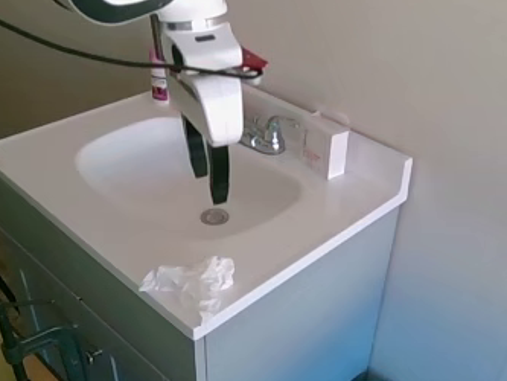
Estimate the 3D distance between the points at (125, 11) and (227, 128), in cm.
15.5
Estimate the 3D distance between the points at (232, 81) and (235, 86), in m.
0.006
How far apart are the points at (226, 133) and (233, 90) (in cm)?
4.6
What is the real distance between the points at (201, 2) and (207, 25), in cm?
2.4
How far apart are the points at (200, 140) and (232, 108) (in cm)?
16.2
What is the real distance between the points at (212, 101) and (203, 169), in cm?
19.5
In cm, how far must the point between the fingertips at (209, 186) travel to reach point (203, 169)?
4.1
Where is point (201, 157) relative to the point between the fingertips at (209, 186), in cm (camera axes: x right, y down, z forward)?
-1.3, -4.0, 2.2
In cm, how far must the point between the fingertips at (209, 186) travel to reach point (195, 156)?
5.0
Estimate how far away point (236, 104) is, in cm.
64.4
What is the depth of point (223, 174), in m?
0.725
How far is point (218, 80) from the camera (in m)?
0.632
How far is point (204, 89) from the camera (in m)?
0.628
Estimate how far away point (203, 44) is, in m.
0.630
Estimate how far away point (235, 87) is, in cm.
63.9
